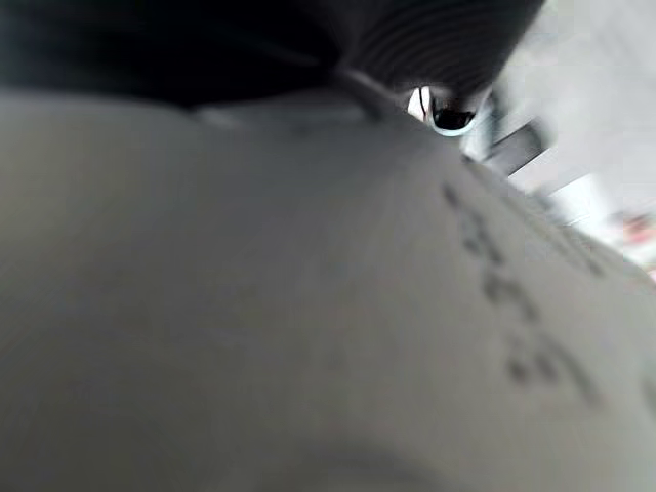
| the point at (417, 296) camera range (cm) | 4.3 |
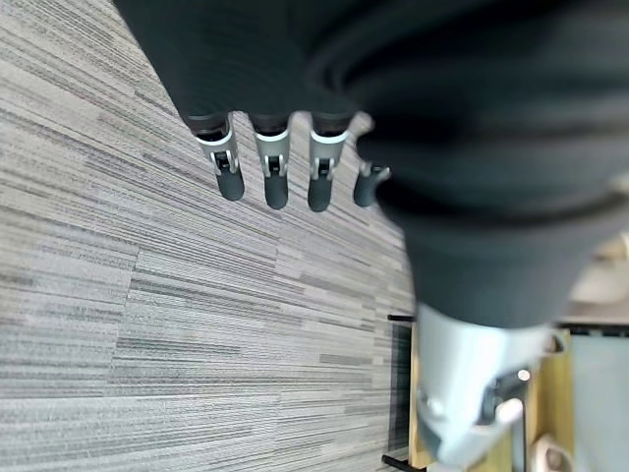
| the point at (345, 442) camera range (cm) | 101.5 |
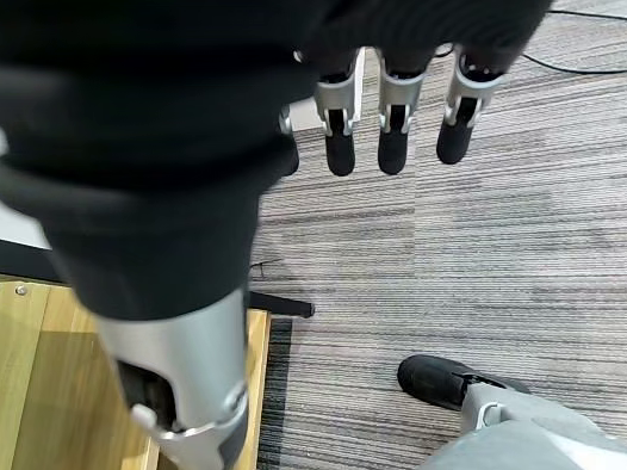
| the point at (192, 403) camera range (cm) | 6.4 |
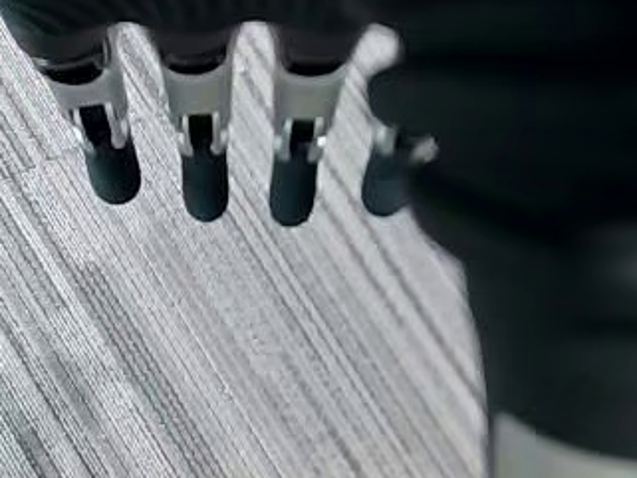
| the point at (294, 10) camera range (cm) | 8.3 |
